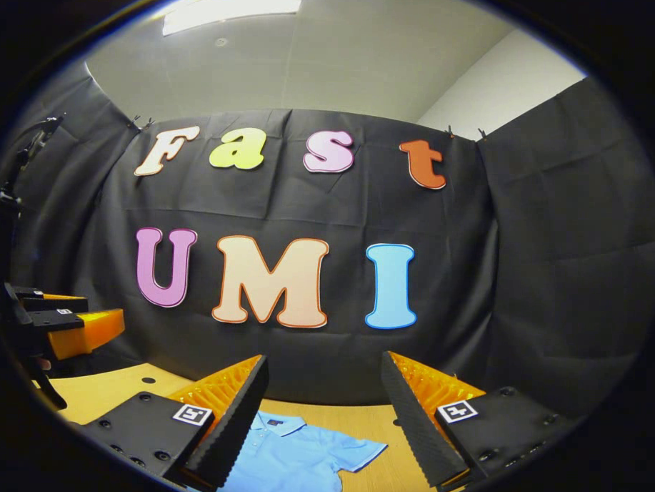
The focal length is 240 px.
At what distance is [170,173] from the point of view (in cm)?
65.6

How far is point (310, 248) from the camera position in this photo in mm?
726

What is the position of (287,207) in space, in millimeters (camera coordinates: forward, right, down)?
(763, -136, -149)

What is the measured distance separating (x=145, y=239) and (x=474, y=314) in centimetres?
120.5

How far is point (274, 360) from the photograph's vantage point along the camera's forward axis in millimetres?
608

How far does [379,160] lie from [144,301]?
1093mm

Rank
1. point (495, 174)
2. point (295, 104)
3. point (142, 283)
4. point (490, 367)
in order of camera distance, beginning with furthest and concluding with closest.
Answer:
1. point (295, 104)
2. point (495, 174)
3. point (490, 367)
4. point (142, 283)

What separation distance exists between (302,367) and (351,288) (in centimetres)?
32.7

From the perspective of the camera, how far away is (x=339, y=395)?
0.591 metres

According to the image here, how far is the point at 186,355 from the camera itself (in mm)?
573

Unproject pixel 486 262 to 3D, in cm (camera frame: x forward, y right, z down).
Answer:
(77.8, 65.7, 6.9)

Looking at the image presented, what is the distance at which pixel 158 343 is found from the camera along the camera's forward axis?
0.538 meters

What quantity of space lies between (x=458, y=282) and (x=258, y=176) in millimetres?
843

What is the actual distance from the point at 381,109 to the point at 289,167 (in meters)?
2.659

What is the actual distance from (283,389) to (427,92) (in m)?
3.532

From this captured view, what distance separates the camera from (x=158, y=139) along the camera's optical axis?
668 millimetres

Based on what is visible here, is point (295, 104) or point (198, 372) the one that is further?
point (295, 104)

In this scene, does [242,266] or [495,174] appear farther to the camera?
[495,174]

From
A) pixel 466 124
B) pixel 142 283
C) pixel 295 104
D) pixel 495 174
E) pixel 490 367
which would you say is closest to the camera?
pixel 142 283

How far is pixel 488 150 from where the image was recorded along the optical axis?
3.291 ft

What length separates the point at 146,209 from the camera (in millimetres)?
596

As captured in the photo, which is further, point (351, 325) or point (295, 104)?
point (295, 104)

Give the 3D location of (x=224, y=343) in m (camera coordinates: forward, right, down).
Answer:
(0.610, -0.328, 0.348)
